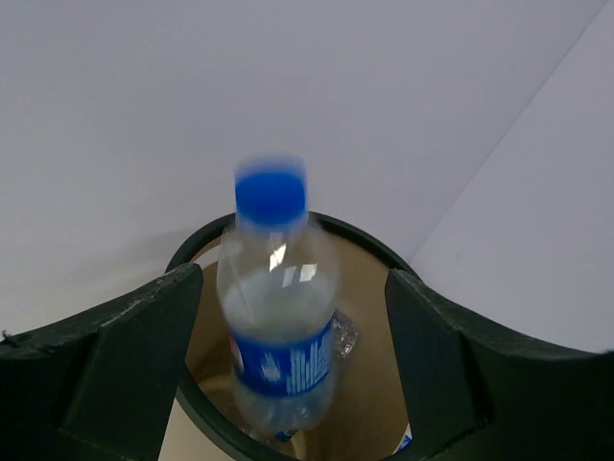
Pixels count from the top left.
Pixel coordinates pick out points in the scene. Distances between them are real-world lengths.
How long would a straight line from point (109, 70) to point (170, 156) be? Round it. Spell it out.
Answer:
Seven centimetres.
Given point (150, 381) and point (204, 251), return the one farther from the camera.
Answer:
Point (204, 251).
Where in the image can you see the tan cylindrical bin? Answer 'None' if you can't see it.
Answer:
(369, 317)
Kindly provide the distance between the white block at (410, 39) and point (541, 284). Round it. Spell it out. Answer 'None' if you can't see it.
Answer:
None
